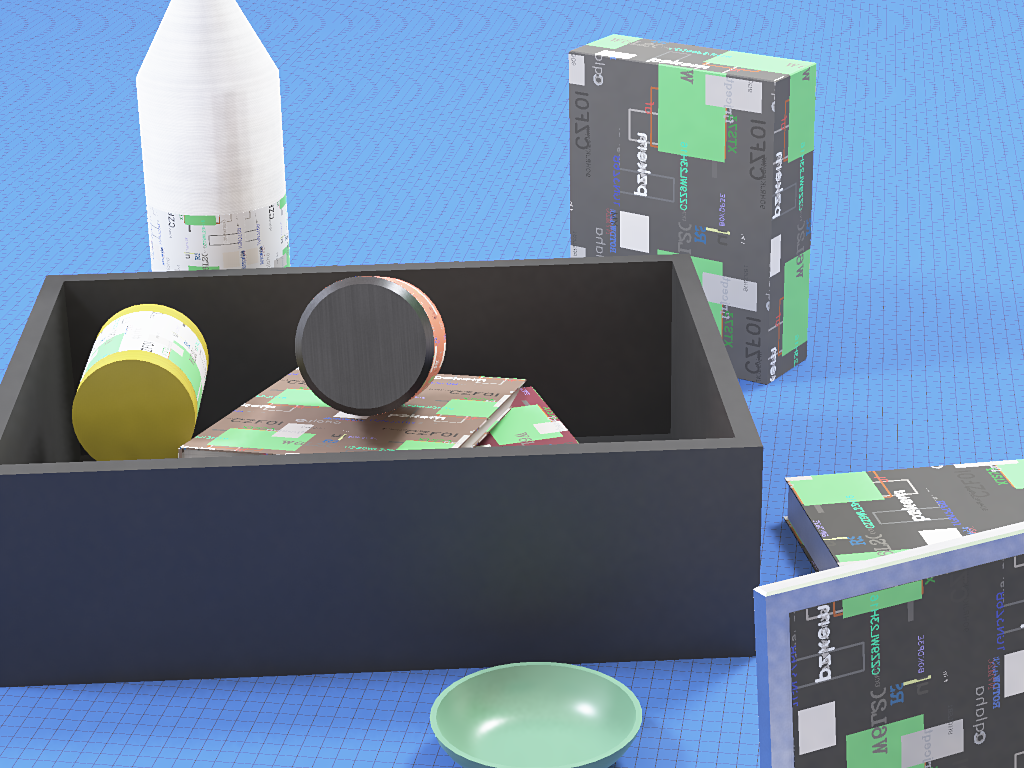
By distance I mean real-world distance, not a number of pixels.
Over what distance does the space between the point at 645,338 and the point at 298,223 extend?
53.1 cm

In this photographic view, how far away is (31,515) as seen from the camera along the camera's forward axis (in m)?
1.13

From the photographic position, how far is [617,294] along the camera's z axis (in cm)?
140.4

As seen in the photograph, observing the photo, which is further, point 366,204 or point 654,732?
point 366,204

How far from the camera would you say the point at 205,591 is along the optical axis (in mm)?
1147

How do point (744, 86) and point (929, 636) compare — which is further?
point (744, 86)

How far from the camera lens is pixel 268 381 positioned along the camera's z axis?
1414 mm

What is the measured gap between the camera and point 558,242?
180.9cm

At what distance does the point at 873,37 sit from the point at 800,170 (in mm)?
981

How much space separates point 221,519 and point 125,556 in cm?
5.3

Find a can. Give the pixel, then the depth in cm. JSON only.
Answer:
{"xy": [369, 344], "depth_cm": 118.5}

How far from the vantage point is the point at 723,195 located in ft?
4.89

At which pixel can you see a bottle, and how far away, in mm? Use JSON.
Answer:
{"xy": [141, 385], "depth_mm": 1196}

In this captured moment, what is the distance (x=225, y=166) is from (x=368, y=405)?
25.7cm

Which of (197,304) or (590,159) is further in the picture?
(590,159)

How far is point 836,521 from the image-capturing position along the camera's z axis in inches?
49.80

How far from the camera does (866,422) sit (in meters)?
1.46

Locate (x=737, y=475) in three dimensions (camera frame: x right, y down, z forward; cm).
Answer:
(11.4, 4.6, 113.7)

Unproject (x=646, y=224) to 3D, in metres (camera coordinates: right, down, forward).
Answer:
(0.092, -0.109, 1.535)
